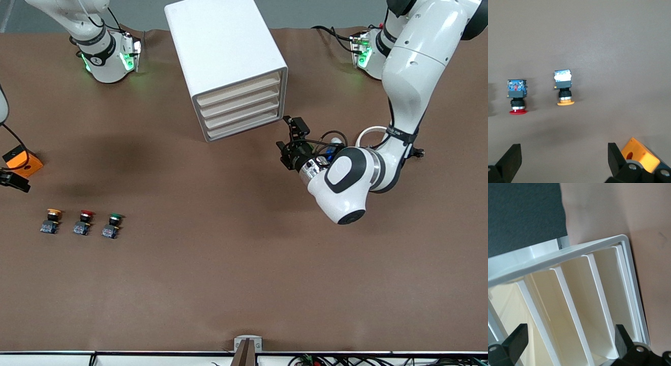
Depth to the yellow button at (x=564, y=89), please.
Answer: 32.4 cm
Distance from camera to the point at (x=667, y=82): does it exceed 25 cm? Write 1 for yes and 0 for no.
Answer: 1
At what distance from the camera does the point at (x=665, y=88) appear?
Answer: 35.5 cm
